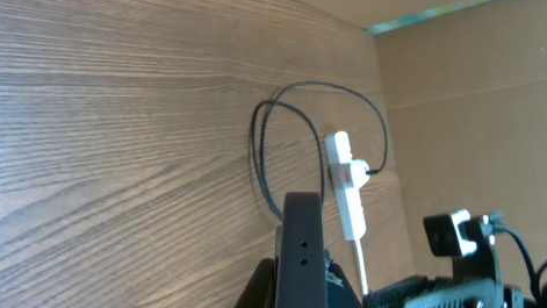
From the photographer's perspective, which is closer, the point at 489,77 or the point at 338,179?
the point at 338,179

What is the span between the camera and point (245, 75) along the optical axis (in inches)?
21.34

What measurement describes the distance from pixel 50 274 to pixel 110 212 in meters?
0.067

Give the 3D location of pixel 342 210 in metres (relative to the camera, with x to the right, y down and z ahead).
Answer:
(0.134, 0.106, 0.714)

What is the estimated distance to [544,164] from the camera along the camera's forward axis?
0.836m

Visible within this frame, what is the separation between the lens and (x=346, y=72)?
845 mm

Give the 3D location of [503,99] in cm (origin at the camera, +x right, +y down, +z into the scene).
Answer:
(56.2, -13.4, 87.1)

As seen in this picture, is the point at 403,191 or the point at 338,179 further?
the point at 403,191

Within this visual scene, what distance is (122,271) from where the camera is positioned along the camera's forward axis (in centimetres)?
35.6

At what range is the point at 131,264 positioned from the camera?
1.193ft

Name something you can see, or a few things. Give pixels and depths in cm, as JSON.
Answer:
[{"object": "socket", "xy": [345, 183], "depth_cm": 68.8}, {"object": "phone", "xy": [302, 268], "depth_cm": 6.7}]

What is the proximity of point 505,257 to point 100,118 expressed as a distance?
3.197ft

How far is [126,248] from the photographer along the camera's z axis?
0.363 m

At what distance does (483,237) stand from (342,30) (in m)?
0.658

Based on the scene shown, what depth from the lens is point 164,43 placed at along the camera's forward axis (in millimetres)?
432

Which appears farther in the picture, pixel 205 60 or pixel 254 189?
pixel 254 189

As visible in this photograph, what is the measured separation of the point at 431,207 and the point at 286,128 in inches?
23.59

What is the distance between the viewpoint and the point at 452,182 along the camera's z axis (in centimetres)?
96.2
